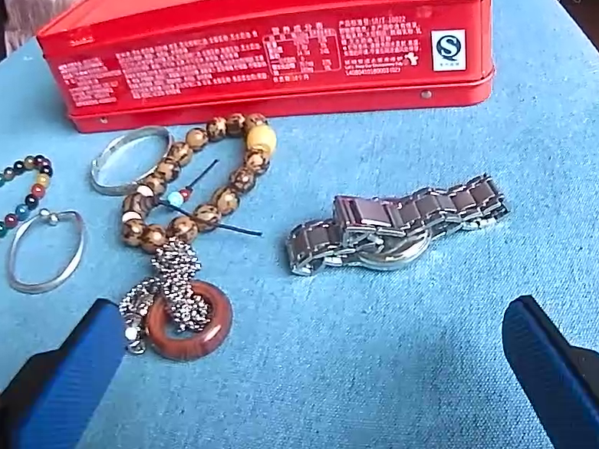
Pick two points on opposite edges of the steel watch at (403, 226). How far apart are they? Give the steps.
Physical size: about 8.1 cm
Endpoints: (285, 244), (508, 211)
Size in pixels = sqrt((508 - 285)^2 + (244 - 211)^2) = 225 px
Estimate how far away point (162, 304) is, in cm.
14.6
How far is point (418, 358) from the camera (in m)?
0.126
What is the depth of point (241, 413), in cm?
12.1
